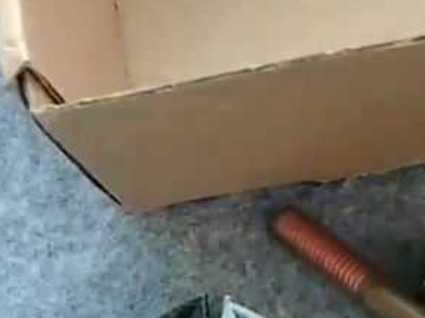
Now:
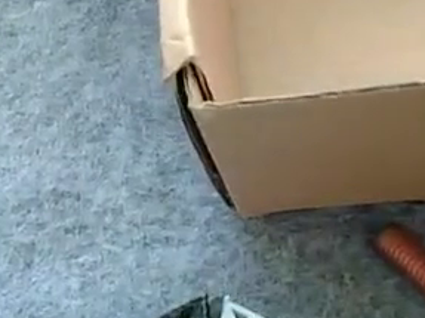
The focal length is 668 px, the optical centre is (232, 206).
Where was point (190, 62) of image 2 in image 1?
[26, 67]
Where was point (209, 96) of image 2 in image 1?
[58, 99]
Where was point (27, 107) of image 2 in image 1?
out of view
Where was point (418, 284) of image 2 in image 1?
[316, 265]
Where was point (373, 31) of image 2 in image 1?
[259, 18]
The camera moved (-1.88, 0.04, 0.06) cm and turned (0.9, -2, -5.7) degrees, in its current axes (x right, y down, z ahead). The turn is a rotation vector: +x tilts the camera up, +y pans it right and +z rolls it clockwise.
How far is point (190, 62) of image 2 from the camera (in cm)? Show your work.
Same point in image 1: (26, 67)
Lens distortion: small
Without the rotation = (26, 67) rotated by (-0.9, 2, 5.7) degrees = (66, 61)
Disparity in x = 66 - 190 = -124 px
Pixels from centre = 66 - 232 = -166 px
Depth = (focal length × move right - pixels from centre × move ahead) / disparity = (668 × (-1.88) - (-166) × 0.06) / (-124) = (-1255.84 - (-9.96)) / (-124) = -1245.88 / (-124) = 10.0 cm
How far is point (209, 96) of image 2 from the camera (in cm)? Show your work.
Same point in image 1: (58, 99)
Lens distortion: small
Without the rotation = (58, 99) rotated by (-0.9, 2, 5.7) degrees = (94, 95)
Disparity in x = 94 - 209 = -115 px
Pixels from centre = 94 - 232 = -138 px
Depth = (focal length × move right - pixels from centre × move ahead) / disparity = (668 × (-1.88) - (-138) × 0.06) / (-115) = (-1255.84 - (-8.28)) / (-115) = -1247.56 / (-115) = 10.8 cm
